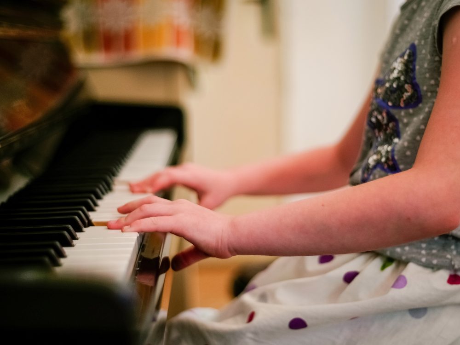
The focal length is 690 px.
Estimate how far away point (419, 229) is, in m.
0.594
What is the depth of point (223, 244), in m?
0.618
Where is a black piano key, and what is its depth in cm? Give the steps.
Pixel: (52, 198)
Edge pixels: (8, 198), (96, 199)
Size in pixels = √((96 - 8)² + (199 - 198)²) = 88 px
Physical size ≈ 9.0 cm
Distance = focal length · physical size / size in pixels = 690 · 9.0 / 88 = 70.6 cm
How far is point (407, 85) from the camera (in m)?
0.694
